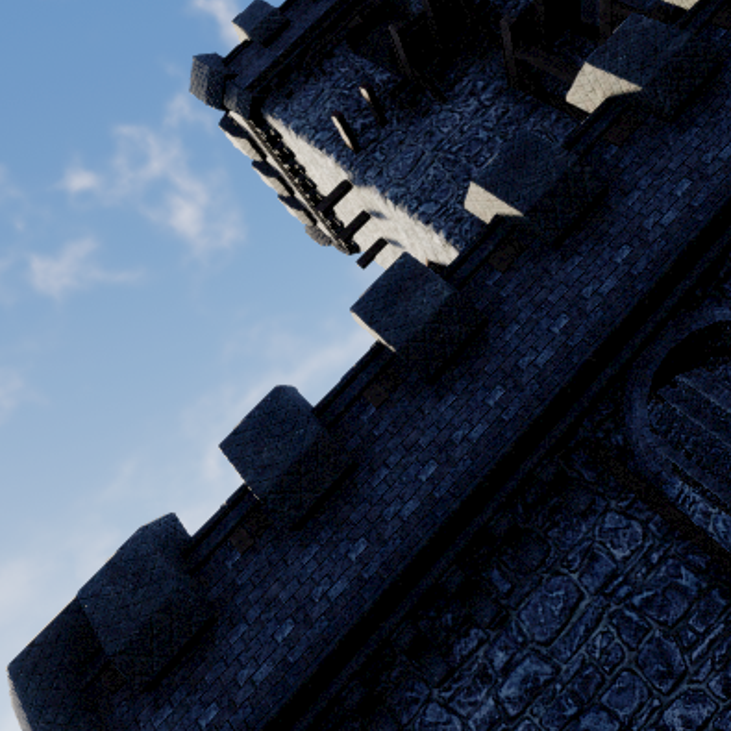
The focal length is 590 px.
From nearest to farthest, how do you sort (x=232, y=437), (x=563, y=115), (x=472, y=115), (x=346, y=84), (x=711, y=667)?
(x=711, y=667), (x=232, y=437), (x=563, y=115), (x=472, y=115), (x=346, y=84)

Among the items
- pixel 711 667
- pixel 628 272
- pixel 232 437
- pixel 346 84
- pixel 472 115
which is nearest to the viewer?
pixel 711 667

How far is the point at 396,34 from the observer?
1609 centimetres

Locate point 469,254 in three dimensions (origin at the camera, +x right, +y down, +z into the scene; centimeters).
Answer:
(180, -194, 989)

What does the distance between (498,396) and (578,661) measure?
3581 mm

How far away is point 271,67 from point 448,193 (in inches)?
344

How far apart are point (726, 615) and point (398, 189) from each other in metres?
13.2

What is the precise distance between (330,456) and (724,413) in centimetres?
2170

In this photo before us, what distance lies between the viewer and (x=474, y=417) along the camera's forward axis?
29.3ft

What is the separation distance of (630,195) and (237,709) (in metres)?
9.63

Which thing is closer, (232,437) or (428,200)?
(232,437)

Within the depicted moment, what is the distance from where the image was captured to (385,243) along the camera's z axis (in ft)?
72.3

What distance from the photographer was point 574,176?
911 cm

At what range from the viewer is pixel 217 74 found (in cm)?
2037

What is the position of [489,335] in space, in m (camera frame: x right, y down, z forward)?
(1.99, -0.51, 9.25)

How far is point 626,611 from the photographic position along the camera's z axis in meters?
7.89

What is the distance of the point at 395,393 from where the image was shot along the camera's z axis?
9.50 metres

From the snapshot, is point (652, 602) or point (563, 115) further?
point (563, 115)

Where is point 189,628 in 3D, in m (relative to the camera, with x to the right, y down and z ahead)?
(-2.47, 3.70, 9.11)

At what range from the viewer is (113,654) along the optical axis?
30.1ft

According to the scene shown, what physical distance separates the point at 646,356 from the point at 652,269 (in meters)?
1.33

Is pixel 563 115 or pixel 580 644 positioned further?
pixel 563 115

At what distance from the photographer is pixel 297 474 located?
9.14 m
